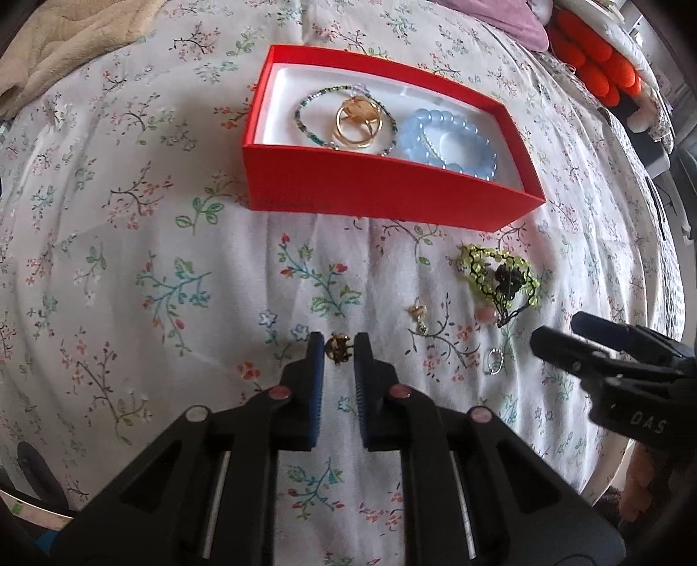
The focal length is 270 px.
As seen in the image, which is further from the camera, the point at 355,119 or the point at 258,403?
the point at 355,119

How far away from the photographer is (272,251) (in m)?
0.14

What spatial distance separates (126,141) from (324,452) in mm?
250

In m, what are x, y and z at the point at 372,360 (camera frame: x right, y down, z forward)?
(0.013, 0.032, 0.096)

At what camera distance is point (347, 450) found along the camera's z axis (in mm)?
122

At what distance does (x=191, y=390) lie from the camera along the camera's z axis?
11.3 centimetres

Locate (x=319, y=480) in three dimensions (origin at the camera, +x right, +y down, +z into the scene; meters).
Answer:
(-0.010, 0.110, 0.112)

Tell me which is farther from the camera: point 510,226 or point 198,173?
point 510,226

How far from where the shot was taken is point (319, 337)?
0.377 ft

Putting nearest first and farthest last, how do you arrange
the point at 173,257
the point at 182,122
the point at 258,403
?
the point at 258,403 < the point at 173,257 < the point at 182,122

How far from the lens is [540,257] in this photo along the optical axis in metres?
0.18

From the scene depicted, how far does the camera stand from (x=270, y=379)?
125 millimetres

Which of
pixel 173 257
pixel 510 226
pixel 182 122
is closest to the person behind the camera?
pixel 173 257

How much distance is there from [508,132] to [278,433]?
0.23m

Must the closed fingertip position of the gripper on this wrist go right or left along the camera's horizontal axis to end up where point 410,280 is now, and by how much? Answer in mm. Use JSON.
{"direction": "right", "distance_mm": 43}

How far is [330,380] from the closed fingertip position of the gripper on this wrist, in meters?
0.02

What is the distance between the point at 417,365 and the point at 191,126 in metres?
0.22

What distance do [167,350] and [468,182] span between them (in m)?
0.18

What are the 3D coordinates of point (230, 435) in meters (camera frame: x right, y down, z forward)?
(-0.031, 0.046, 0.063)

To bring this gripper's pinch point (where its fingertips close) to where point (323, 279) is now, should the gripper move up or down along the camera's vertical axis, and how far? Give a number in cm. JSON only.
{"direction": "up", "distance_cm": 3.2}

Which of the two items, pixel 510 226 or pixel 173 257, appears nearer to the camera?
pixel 173 257

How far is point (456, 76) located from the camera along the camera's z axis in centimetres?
22.3

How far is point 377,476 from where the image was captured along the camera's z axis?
0.12m

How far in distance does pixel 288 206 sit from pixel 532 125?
12.54 inches

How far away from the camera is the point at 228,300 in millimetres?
129

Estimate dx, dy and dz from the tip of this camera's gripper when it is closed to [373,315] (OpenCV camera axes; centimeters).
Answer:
(2.0, -1.3, 1.4)

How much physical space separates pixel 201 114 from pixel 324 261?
0.471 feet
